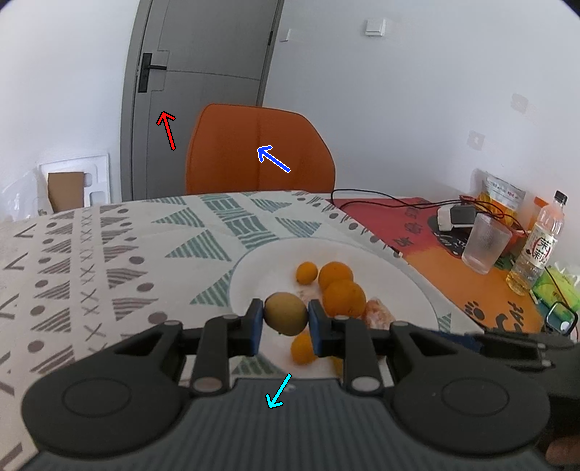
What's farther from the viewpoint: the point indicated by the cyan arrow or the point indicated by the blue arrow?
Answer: point indicated by the blue arrow
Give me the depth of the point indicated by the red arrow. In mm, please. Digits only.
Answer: 1308
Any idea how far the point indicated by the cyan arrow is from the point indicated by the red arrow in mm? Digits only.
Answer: 1636
